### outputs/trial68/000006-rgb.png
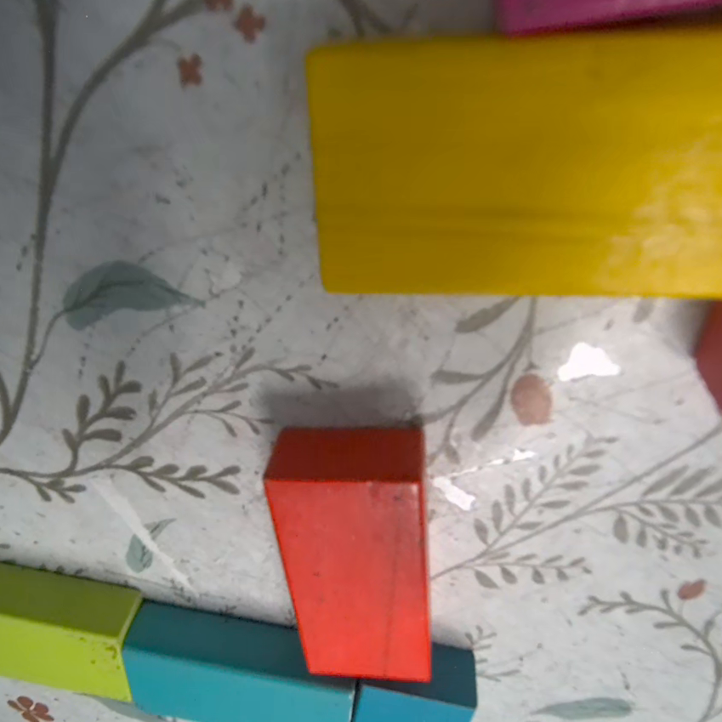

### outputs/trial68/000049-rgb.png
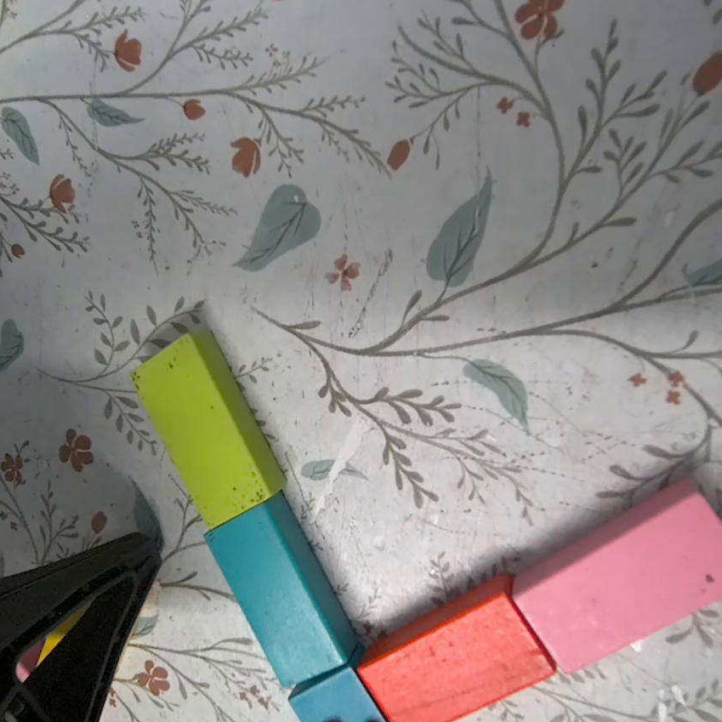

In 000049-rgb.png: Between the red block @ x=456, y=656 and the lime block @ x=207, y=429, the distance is 10.9 centimetres.
